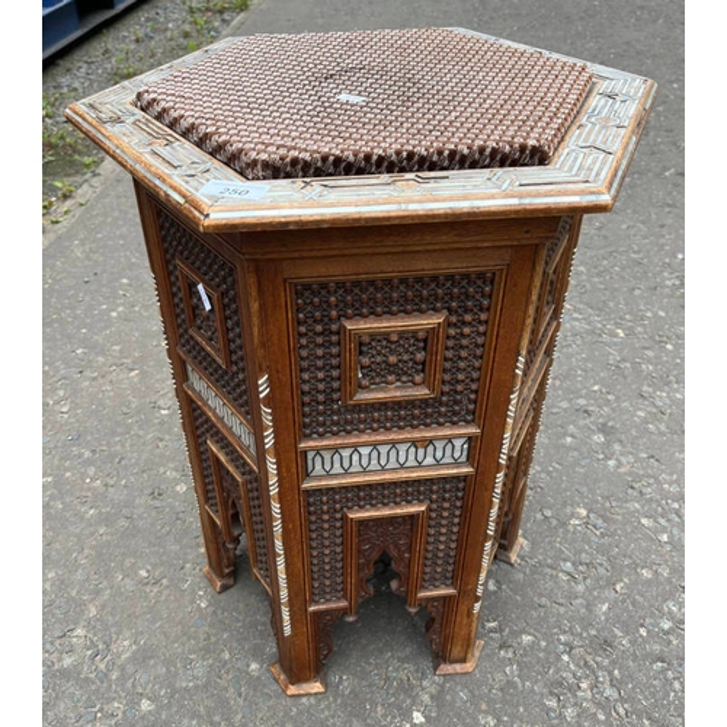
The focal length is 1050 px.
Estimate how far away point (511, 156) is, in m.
0.811
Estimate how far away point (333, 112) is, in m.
0.866
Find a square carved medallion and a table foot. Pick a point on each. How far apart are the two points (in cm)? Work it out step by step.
Square carved medallion: pixel (393, 358), depth ≈ 86.7 cm
Table foot: pixel (297, 687), depth ≈ 111.3 cm
Offset in the image plane ≈ 36.2 cm
Depth offset = 111.3 - 86.7 = 24.6 cm
Total distance = sqrt(offset in the image plane^2 + depth offset^2) = sqrt(36.2^2 + 24.6^2) = 43.8 cm
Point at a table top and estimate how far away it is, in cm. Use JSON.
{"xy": [372, 128], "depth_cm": 83.8}
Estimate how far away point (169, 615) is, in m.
1.198
